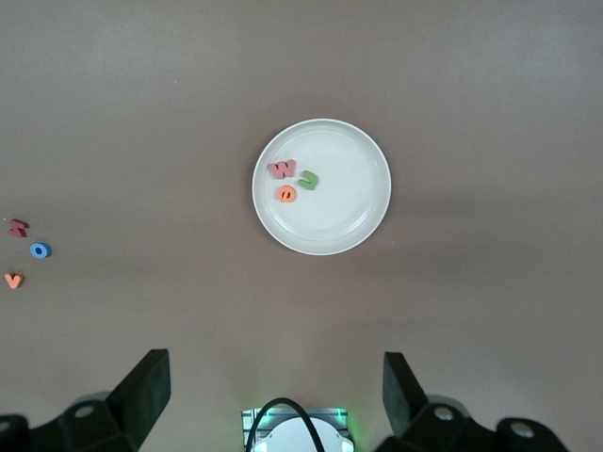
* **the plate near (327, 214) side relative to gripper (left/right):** Right
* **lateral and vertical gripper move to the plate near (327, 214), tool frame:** Right: 5.0cm, then up: 3.4cm
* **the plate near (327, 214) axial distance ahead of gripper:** 39.3cm
